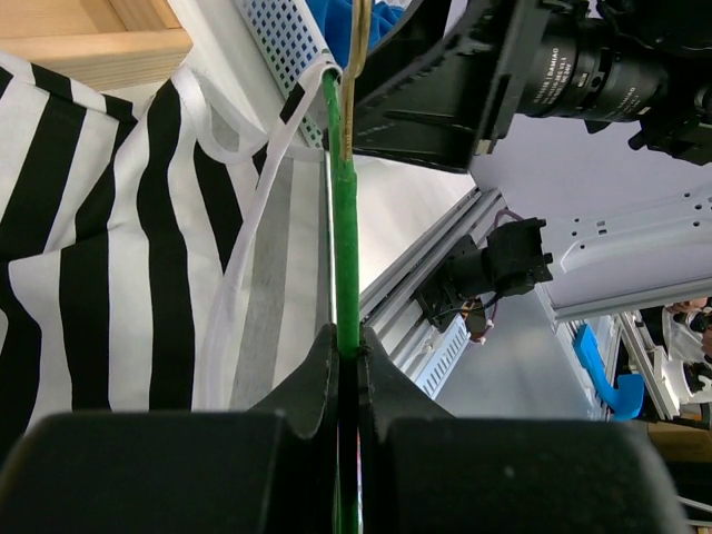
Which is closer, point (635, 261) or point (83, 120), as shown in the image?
point (83, 120)

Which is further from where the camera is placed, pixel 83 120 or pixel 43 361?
pixel 83 120

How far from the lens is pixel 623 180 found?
0.74 metres

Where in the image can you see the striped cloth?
[101,245]

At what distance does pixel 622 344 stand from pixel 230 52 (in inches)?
50.20

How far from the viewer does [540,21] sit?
0.20 metres

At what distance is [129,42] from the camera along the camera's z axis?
0.32m

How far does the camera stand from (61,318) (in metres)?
0.27

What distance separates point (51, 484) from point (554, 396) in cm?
88.0

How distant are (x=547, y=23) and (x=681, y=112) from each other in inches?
4.32

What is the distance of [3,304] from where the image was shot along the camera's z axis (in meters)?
0.26

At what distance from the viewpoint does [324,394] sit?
8.3cm

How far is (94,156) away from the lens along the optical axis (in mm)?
310

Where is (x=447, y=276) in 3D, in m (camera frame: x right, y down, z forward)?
(0.128, 0.008, 0.617)

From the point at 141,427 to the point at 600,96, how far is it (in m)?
0.29

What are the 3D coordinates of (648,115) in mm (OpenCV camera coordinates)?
(183, -98, 270)

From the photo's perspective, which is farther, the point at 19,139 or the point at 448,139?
the point at 19,139

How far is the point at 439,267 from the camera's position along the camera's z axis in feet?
2.02
